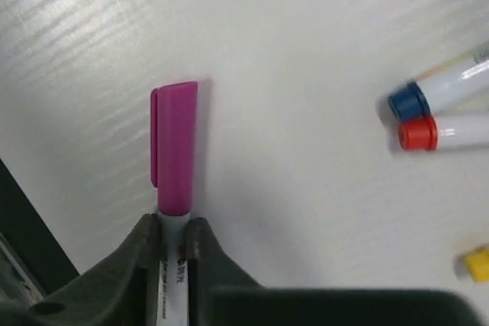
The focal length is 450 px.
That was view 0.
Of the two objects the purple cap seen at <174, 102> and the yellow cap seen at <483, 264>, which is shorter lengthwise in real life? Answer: yellow cap
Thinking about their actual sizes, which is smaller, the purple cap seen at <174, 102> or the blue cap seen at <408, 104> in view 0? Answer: blue cap
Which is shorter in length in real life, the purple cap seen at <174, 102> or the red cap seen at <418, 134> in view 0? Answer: red cap
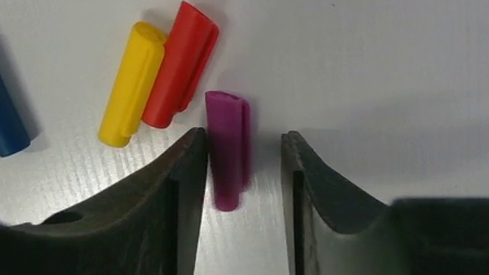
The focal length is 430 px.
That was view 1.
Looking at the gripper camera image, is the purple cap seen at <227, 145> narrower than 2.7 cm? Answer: Yes
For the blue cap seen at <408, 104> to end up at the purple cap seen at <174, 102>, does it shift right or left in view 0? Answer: left
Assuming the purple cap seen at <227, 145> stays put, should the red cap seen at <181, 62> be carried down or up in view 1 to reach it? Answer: down
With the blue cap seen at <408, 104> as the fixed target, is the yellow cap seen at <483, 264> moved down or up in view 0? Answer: up
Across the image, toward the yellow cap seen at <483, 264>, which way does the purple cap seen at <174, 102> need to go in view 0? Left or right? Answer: right
